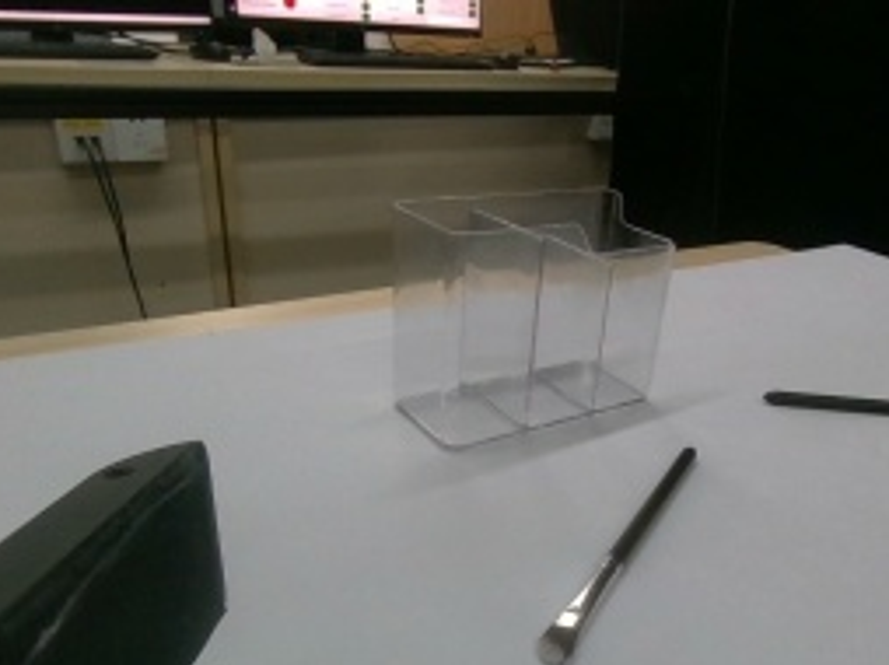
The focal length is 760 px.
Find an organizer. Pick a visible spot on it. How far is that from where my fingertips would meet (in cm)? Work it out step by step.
Where the fingertips would meet: at (562, 470), depth ≈ 11.4 cm
Organizer: at (530, 278), depth ≈ 32.6 cm
Forward = object depth - fingertip depth = 32.6 - 11.4 = 21.2 cm
Right of the fingertips ≈ 0.4 cm
Down from the fingertips ≈ -6.8 cm
Distance = √(forward² + right² + down²) = √(21.2² + 0.4² + (-6.8)²) = 22.3 cm
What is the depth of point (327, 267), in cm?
164.3
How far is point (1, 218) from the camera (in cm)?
124.9
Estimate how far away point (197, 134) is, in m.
1.379
